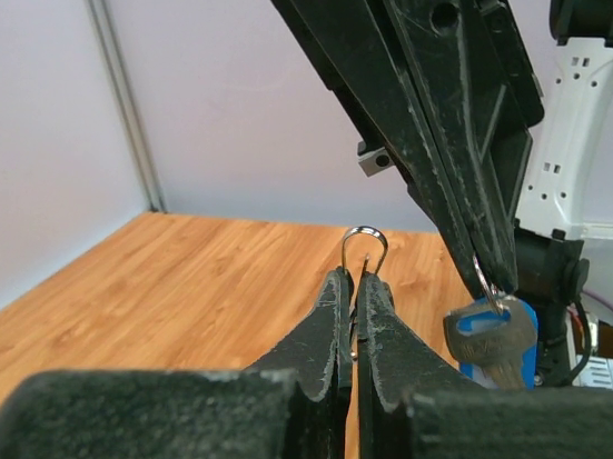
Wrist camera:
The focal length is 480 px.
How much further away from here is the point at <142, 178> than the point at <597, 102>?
Around 24.5 inches.
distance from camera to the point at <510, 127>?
Around 6.7 inches.
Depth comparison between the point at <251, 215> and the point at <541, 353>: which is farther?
The point at <251, 215>.
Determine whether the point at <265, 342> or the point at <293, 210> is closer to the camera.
The point at <265, 342>.
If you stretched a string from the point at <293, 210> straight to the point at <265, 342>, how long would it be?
Around 15.7 inches.
